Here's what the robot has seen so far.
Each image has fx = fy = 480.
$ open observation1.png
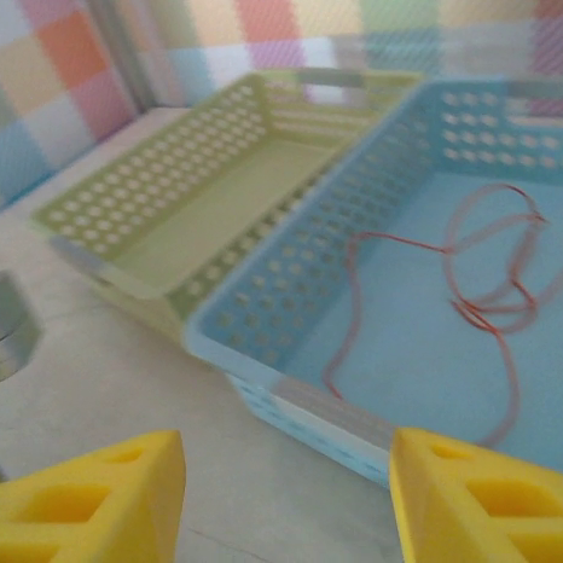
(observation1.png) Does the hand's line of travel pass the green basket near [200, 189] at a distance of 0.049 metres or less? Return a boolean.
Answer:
false
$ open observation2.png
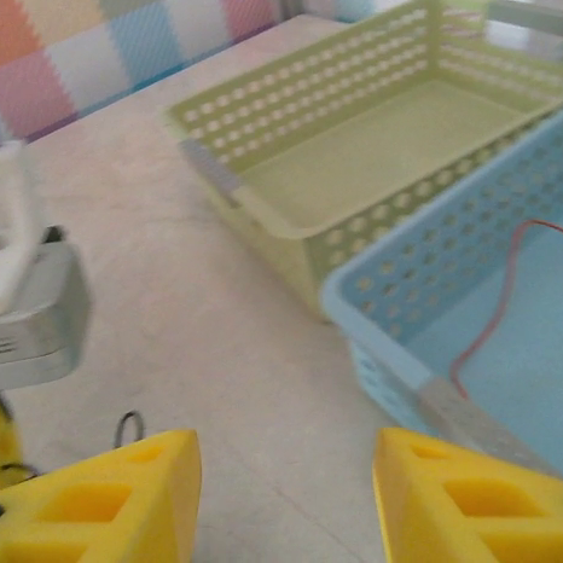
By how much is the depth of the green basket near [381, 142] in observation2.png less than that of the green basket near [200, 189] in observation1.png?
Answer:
0.076 metres
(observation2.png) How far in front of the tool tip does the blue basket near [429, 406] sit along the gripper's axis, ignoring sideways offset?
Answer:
0.056 metres
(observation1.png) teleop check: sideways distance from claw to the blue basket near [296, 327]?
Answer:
right 0.009 metres
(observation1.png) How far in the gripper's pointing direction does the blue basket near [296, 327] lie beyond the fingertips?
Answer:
0.188 metres
